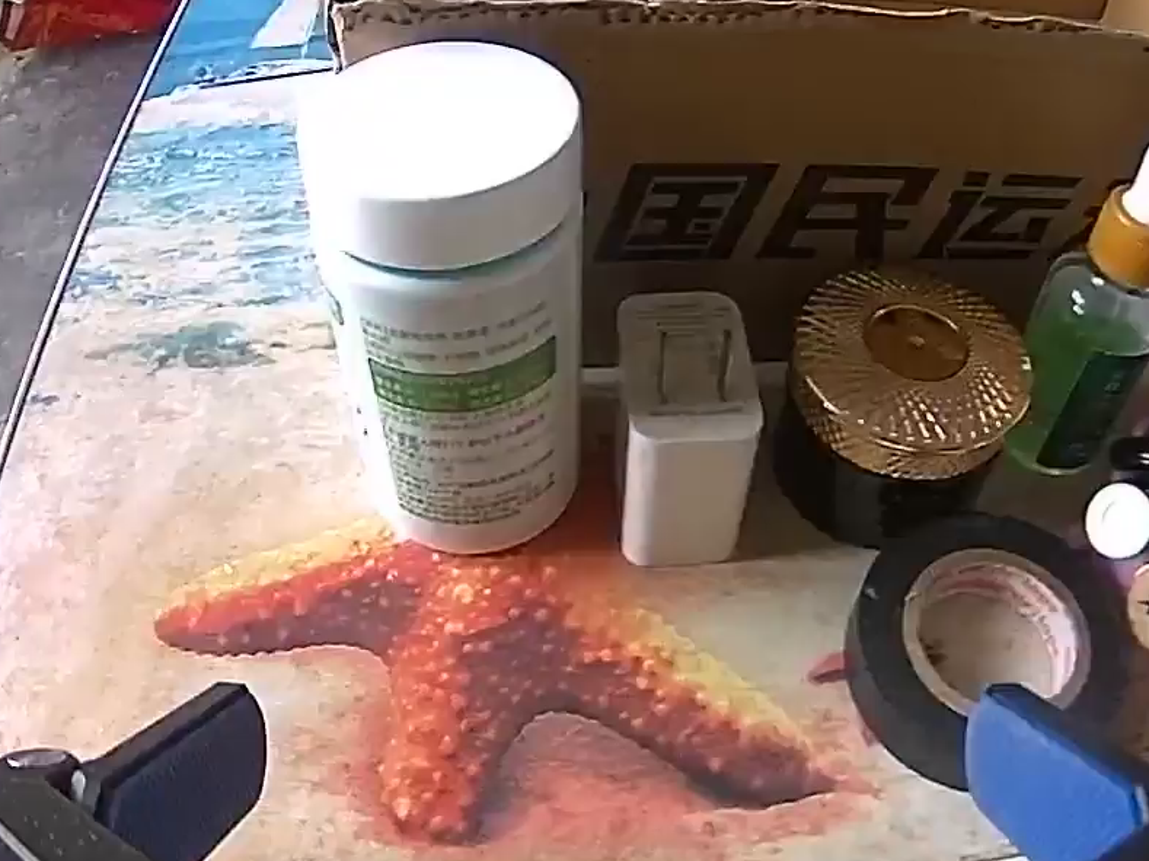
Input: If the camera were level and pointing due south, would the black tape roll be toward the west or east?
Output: west
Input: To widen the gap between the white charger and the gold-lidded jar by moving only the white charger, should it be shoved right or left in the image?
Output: left
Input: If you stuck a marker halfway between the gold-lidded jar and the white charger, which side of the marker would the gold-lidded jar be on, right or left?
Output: right
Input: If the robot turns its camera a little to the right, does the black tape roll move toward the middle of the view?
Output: yes
